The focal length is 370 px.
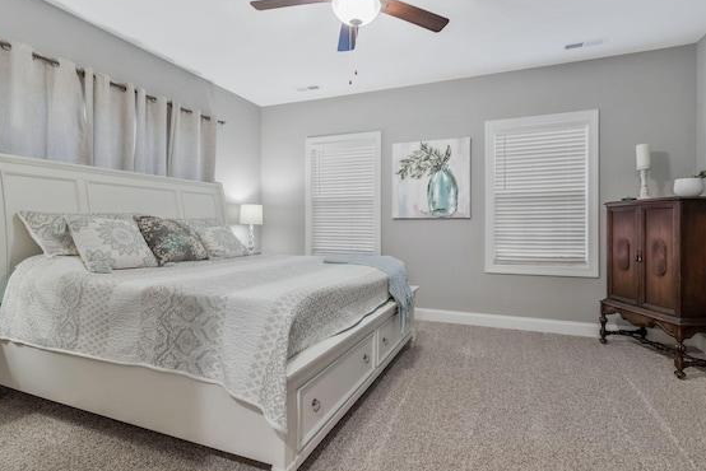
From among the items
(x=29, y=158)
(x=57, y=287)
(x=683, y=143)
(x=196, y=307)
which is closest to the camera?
(x=196, y=307)

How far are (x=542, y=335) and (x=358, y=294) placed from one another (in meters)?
2.31

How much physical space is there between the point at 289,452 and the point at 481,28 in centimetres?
315

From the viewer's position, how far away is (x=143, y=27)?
115 inches

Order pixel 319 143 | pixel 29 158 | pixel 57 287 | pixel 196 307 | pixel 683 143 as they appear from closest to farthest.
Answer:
pixel 196 307 < pixel 57 287 < pixel 29 158 < pixel 683 143 < pixel 319 143

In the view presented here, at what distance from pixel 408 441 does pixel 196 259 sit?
6.29 feet

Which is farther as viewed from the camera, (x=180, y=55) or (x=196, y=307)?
(x=180, y=55)

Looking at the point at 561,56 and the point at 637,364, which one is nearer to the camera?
the point at 637,364

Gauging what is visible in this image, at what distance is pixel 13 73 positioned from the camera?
2.39m

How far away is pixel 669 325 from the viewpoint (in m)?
2.58

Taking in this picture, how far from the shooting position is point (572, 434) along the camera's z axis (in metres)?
1.82

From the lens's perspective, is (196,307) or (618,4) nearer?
(196,307)

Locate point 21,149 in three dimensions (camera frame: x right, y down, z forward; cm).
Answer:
(-222, -57, 247)

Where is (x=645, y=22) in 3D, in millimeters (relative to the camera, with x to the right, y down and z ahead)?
(2241, -1634, 2754)

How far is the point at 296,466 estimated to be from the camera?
1439 millimetres

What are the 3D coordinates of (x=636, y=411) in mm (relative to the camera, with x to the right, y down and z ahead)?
(1593, 991, 2038)

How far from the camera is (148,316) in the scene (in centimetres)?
167

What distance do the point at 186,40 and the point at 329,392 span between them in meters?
3.06

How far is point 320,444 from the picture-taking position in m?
1.76

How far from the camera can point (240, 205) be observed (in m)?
4.51

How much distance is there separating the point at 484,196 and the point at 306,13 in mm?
2392

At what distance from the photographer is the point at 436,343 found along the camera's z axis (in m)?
3.25

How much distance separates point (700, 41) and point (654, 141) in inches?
33.8
